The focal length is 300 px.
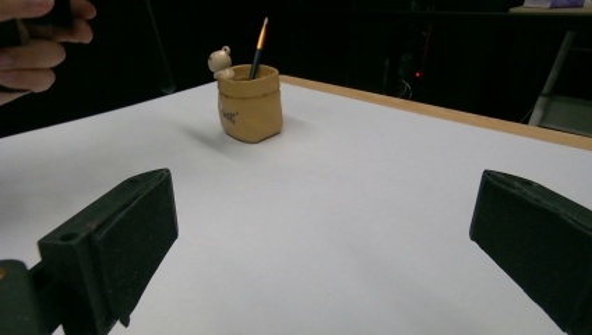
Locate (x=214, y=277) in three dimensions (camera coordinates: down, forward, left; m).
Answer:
(0.072, 0.199, 0.053)

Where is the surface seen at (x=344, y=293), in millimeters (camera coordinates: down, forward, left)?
(77, 183, -29)

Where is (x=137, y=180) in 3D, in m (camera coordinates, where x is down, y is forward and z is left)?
(0.004, 0.081, 0.043)

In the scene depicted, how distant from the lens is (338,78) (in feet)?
5.06

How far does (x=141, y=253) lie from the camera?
72 millimetres

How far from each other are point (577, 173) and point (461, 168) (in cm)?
9.9

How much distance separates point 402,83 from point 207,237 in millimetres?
1919

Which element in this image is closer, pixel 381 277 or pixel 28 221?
pixel 381 277

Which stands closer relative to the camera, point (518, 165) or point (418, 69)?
point (518, 165)

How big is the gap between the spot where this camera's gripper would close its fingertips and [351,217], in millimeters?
139

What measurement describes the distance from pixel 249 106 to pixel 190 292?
21.7cm

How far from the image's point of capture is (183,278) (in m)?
0.20

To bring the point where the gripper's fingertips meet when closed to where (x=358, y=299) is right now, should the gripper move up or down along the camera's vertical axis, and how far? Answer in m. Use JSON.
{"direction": "down", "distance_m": 0.072}

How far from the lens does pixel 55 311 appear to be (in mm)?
56

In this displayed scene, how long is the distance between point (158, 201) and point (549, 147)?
0.40 m

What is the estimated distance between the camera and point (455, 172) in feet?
0.95

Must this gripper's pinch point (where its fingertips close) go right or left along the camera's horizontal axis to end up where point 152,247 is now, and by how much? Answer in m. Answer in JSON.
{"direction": "left", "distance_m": 0.045}

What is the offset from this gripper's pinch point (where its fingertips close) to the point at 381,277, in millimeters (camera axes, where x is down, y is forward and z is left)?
(63, 80, -46)

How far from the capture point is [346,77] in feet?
5.01

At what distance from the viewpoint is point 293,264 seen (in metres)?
0.20

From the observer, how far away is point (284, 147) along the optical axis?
358mm

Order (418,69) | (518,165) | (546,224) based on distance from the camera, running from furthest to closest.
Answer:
(418,69)
(518,165)
(546,224)

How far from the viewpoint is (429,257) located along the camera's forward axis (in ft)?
0.67

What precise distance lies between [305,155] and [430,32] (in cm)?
184.0

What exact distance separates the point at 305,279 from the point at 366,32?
147.6cm

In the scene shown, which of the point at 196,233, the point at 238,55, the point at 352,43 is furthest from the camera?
the point at 352,43

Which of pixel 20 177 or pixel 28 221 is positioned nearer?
pixel 28 221
